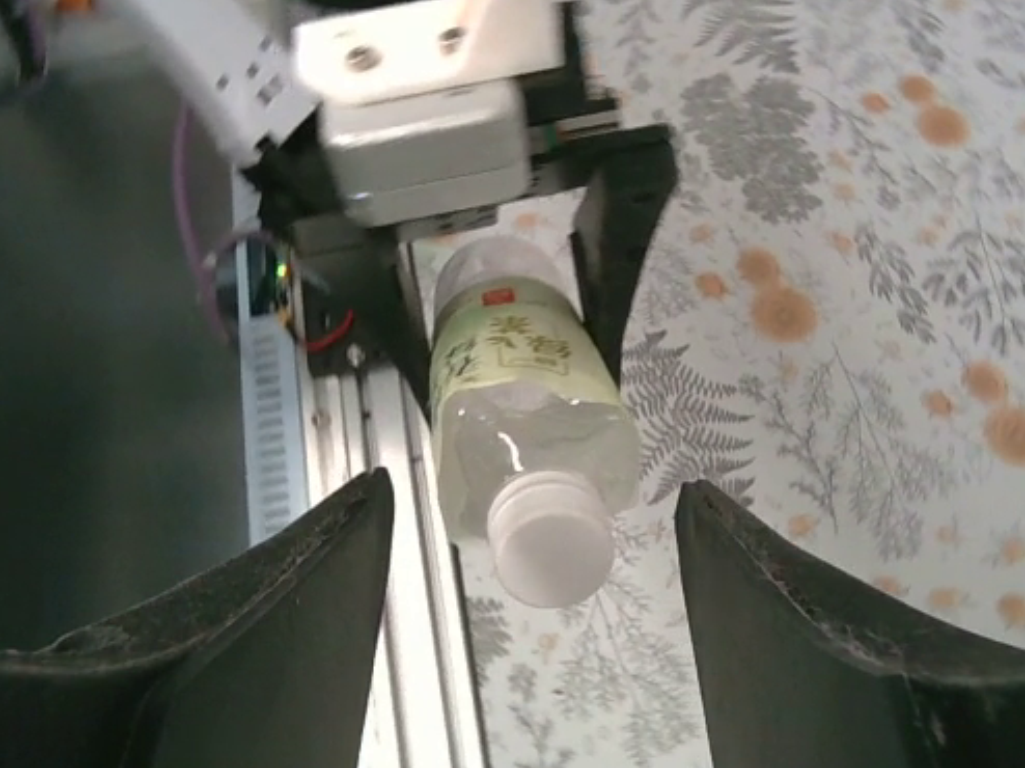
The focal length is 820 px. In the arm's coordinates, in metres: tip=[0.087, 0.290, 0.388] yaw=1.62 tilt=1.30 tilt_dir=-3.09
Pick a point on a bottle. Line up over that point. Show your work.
Bottle: pixel (536, 445)
Going straight down, the gripper lands at: (544, 556)
Gap right in the picture ≈ -0.003 m
Gap up in the picture ≈ 0.034 m
Picture right, in the arm's axes = (cos(yaw), sin(yaw)) = (cos(1.62), sin(1.62)) = (-0.049, 0.999)
Picture up, in the arm's axes = (-sin(yaw), cos(yaw)) = (-0.999, -0.049)
Move = gap right × picture right + gap up × picture up = -0.003 × (-0.049, 0.999) + 0.034 × (-0.999, -0.049) = (-0.034, -0.005) m
New position = tip + move = (0.087, 0.290) + (-0.034, -0.005) = (0.053, 0.285) m
Distance to move = √((-0.034)² + (-0.005)²) = 0.034 m
Lined up before moving (within 0.02 m)? 0.034 ≥ 0.02, so no
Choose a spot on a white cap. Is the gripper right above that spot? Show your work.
White cap: pixel (550, 526)
Going straight down, the gripper lands at: (544, 556)
Gap right in the picture ≈ 0.001 m
Gap up in the picture ≈ 0.006 m
Picture right, in the arm's axes = (cos(yaw), sin(yaw)) = (cos(1.62), sin(1.62)) = (-0.049, 0.999)
Picture up, in the arm's axes = (-sin(yaw), cos(yaw)) = (-0.999, -0.049)
Move = gap right × picture right + gap up × picture up = 0.001 × (-0.049, 0.999) + 0.006 × (-0.999, -0.049) = (-0.006, 0.001) m
New position = tip + move = (0.087, 0.290) + (-0.006, 0.001) = (0.081, 0.291) m
Distance to move = √((-0.006)² + 0.001²) = 0.006 m
Lined up (within 0.02 m)? 0.006 < 0.02, so yes
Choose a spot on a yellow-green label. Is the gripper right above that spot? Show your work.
Yellow-green label: pixel (509, 328)
Going straight down, the gripper lands at: (544, 556)
Gap right in the picture ≈ -0.013 m
Gap up in the picture ≈ 0.081 m
Picture right, in the arm's axes = (cos(yaw), sin(yaw)) = (cos(1.62), sin(1.62)) = (-0.049, 0.999)
Picture up, in the arm's axes = (-sin(yaw), cos(yaw)) = (-0.999, -0.049)
Move = gap right × picture right + gap up × picture up = -0.013 × (-0.049, 0.999) + 0.081 × (-0.999, -0.049) = (-0.080, -0.017) m
New position = tip + move = (0.087, 0.290) + (-0.080, -0.017) = (0.007, 0.273) m
Distance to move = √((-0.080)² + (-0.017)²) = 0.082 m
Lined up (within 0.02 m)? 0.082 ≥ 0.02, so no
